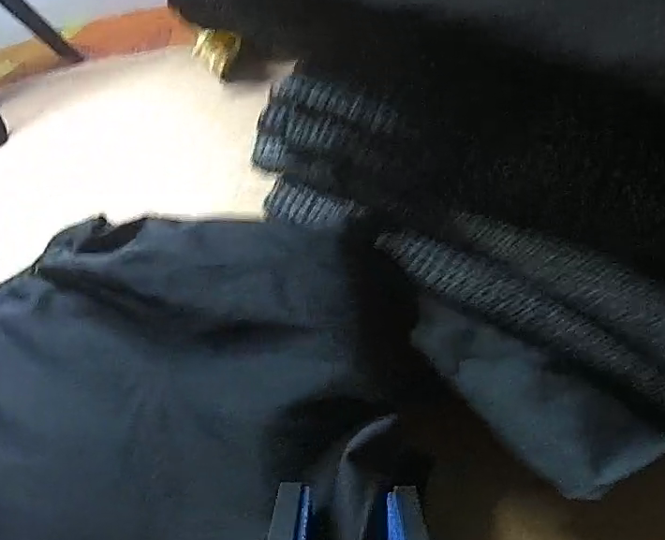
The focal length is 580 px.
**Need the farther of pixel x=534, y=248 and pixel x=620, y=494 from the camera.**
Pixel x=620, y=494

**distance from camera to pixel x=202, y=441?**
136 millimeters

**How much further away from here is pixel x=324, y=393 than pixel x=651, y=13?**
43 millimeters

